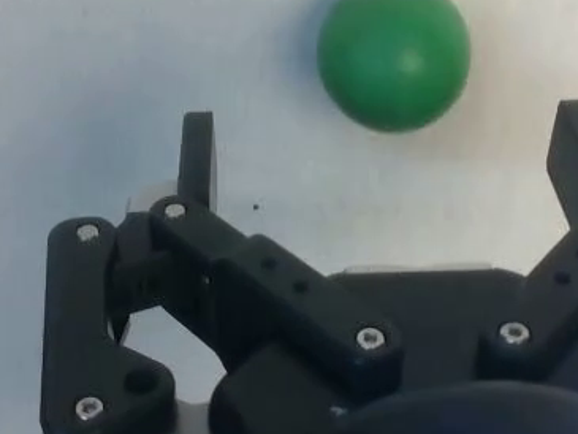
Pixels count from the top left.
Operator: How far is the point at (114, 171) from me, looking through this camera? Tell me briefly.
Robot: Roughly 33.5 cm.
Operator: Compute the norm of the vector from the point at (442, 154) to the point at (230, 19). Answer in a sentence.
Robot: It's about 8.5 cm.
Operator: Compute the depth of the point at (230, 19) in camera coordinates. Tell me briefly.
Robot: 29.8 cm from the camera.
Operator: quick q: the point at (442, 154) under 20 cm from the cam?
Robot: No
